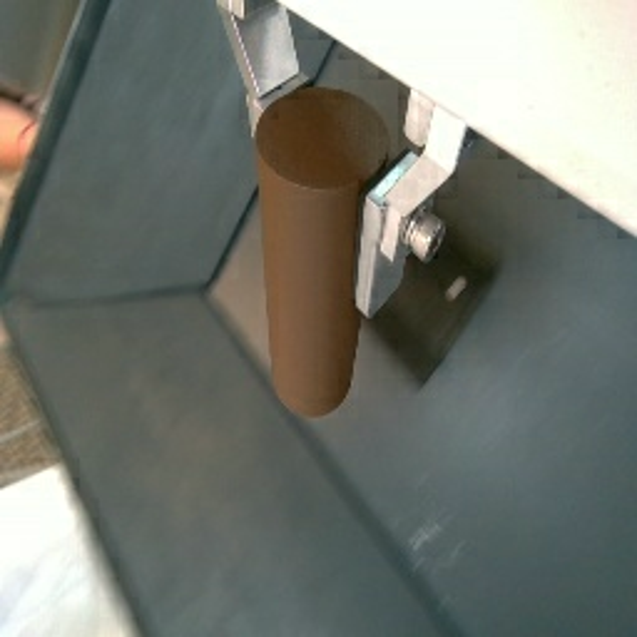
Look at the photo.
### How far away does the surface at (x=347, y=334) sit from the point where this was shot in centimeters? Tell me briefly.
About 14.9 cm.

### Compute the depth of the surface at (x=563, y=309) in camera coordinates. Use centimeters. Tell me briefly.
About 33.9 cm.

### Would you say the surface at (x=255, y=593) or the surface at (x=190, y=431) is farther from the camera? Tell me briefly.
Probably the surface at (x=190, y=431).

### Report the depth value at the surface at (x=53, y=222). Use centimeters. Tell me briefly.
44.8 cm, roughly.

